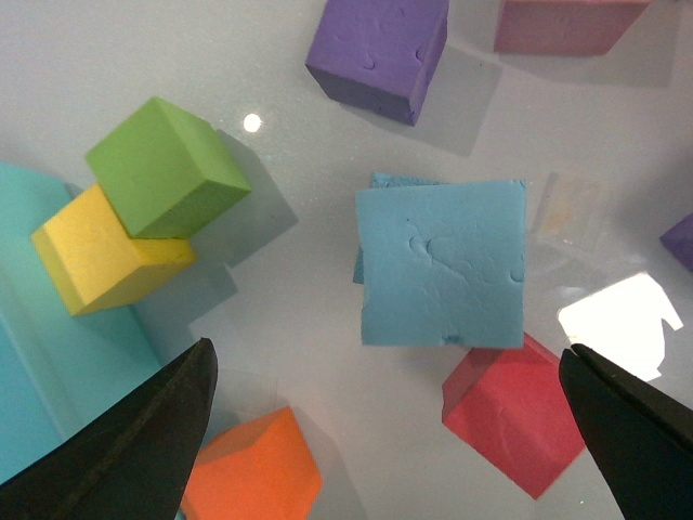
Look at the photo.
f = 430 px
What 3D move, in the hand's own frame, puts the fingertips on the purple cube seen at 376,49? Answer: Right: 0.7 cm, up: 5.5 cm and forward: 16.9 cm.
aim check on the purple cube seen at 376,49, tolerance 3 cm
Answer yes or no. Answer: No.
